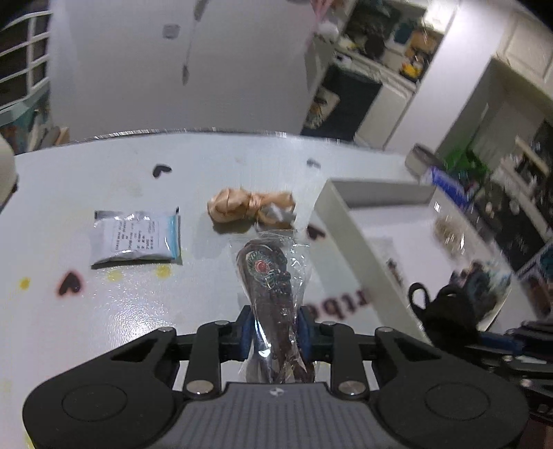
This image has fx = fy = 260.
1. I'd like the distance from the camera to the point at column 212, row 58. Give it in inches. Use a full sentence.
The distance from the camera to the point at column 212, row 58 is 29.4 inches.
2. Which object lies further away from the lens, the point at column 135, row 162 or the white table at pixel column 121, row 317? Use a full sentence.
Comparing how far the point at column 135, row 162 and the white table at pixel column 121, row 317 are from the camera, the farther is the point at column 135, row 162.
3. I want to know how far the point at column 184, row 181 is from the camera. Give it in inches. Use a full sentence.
The point at column 184, row 181 sits 12.6 inches from the camera.
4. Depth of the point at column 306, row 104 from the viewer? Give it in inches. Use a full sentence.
The point at column 306, row 104 appears at a camera distance of 41.8 inches.
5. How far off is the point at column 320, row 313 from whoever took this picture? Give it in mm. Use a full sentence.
The point at column 320, row 313 is at a depth of 260 millimeters.
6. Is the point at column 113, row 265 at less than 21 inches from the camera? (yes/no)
yes
